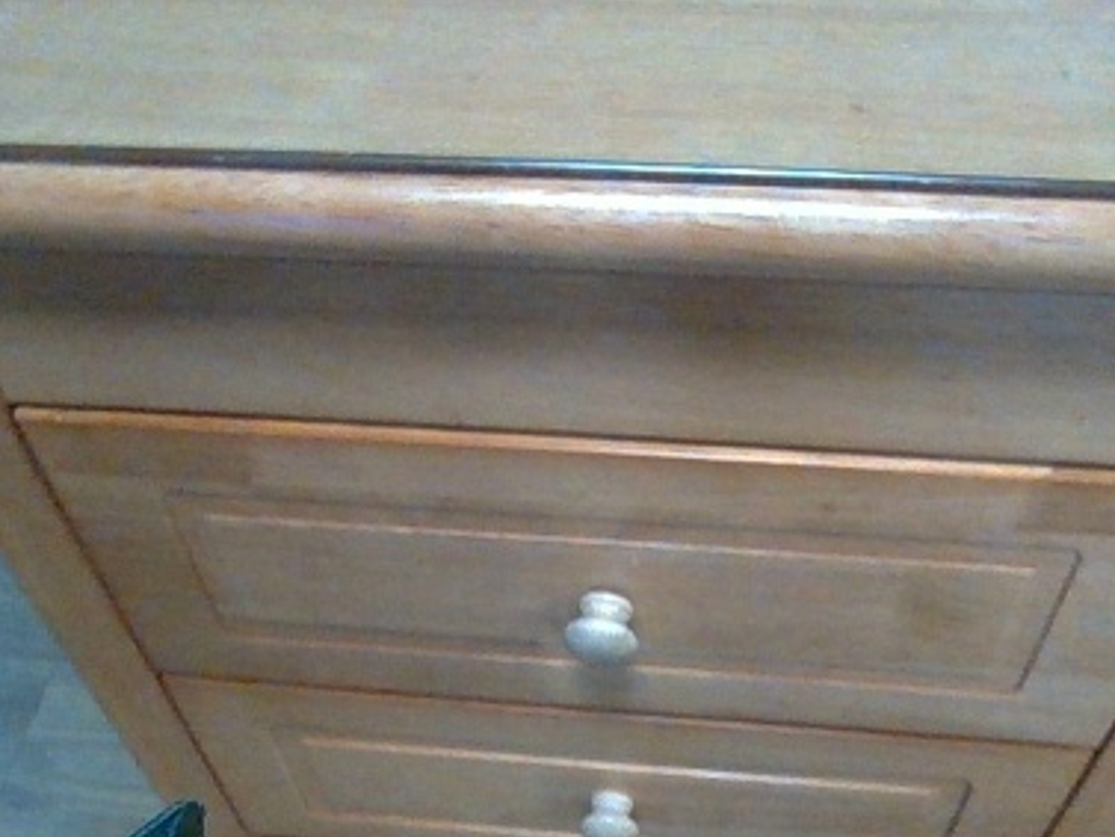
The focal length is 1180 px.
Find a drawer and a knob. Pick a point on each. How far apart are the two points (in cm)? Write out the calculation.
Drawer: pixel (406, 773), depth ≈ 51.4 cm
Knob: pixel (598, 634), depth ≈ 38.2 cm
Difference in the image plane ≈ 10.5 cm
Depth difference = 51.4 - 38.2 = 13.2 cm
Total distance = sqrt(difference in the image plane^2 + depth difference^2) = sqrt(10.5^2 + 13.2^2) = 16.9 cm
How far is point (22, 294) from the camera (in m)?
0.32
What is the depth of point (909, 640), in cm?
39.6
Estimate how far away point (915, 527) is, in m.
0.35
